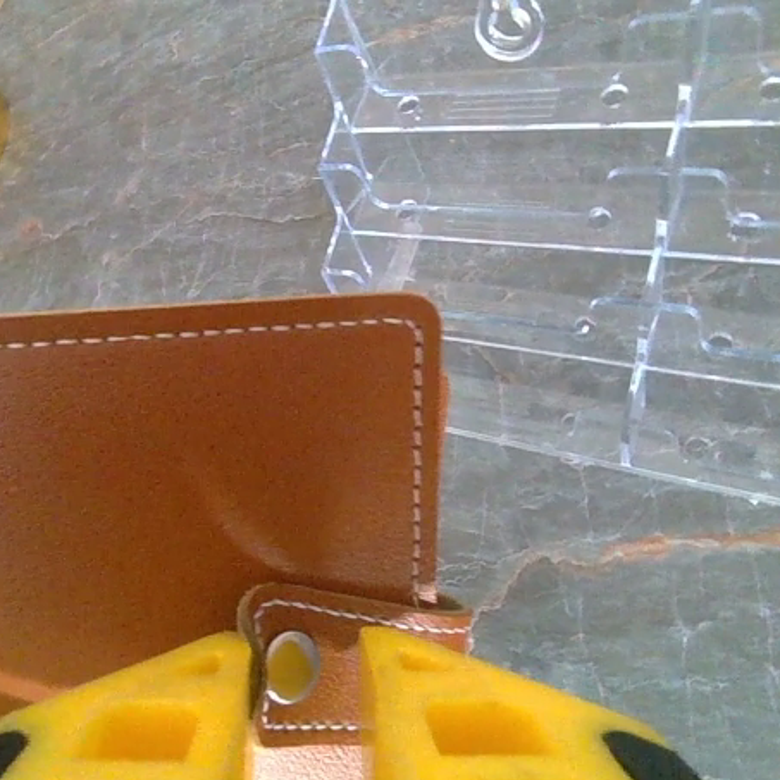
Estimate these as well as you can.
The horizontal offset in the image from the tool tip to the card holder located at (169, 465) is 2 centimetres left.
For the arm to point straight at the card holder, its up/down shift in the gripper's own frame is 3 centimetres up.
